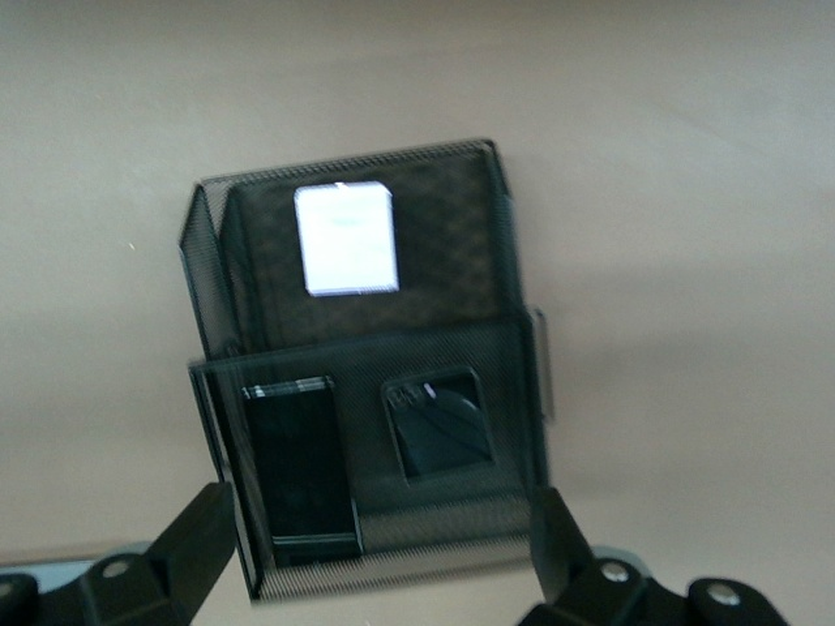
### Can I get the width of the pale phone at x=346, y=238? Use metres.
0.076m.

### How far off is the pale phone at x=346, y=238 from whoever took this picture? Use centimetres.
40.8cm.

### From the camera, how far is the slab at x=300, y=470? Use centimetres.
40.4cm.

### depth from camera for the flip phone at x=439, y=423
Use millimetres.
400mm.

